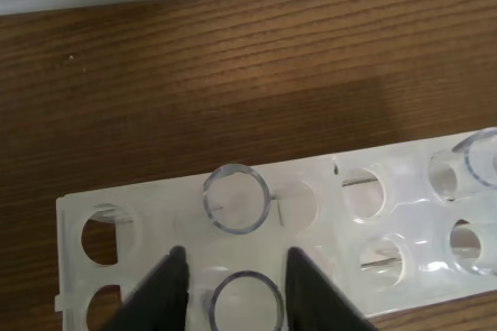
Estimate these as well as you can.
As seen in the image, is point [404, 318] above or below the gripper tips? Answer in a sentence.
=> In the image, point [404, 318] is below the gripper tips.
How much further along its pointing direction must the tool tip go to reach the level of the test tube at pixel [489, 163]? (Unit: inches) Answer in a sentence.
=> Depth-wise, along the approach, the test tube at pixel [489, 163] lies in front of the fingers by 2.0 in.
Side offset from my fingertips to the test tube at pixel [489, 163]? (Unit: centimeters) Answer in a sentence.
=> Measured sideways from the fingers, the position of the test tube at pixel [489, 163] is 9.2 cm right.
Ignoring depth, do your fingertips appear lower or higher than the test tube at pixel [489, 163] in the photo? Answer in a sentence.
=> In the photo, the fingertips appear lower than the test tube at pixel [489, 163].
